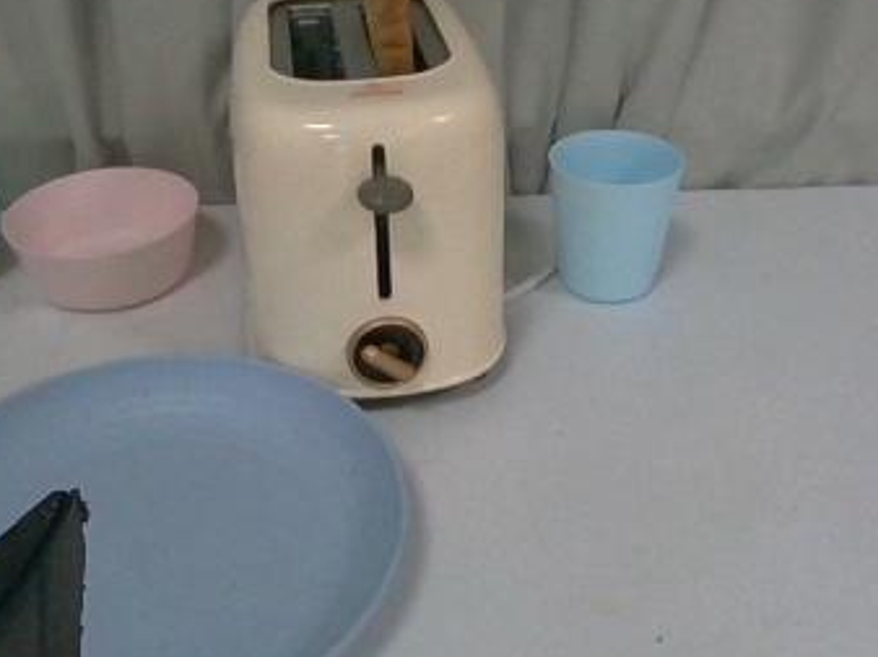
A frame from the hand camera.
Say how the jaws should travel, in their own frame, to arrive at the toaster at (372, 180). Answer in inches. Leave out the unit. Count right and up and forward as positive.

[-0.5, -4.9, 13.2]

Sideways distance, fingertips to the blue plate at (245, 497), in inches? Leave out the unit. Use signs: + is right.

-2.8

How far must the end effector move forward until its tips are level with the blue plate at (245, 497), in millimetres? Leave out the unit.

281

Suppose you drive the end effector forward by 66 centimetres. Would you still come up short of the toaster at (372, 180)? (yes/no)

No

